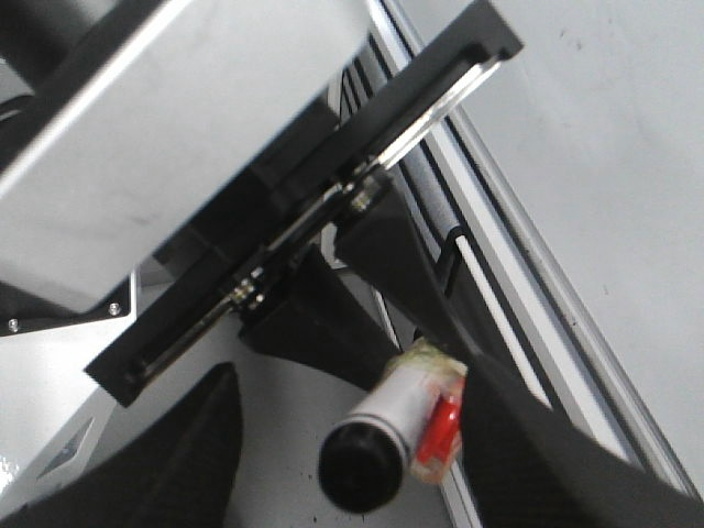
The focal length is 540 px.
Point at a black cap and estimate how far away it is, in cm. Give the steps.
Pixel: (360, 470)
Endpoints: (327, 436), (390, 498)
Size in the image = sqrt((390 - 327)^2 + (498 - 436)^2) = 88 px
Physical size: about 1.5 cm
Distance = focal length * physical size / size in the image = 540 * 1.5 / 88 = 9.2 cm
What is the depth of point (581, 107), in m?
0.32
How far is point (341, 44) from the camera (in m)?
0.08
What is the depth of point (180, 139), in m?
0.07
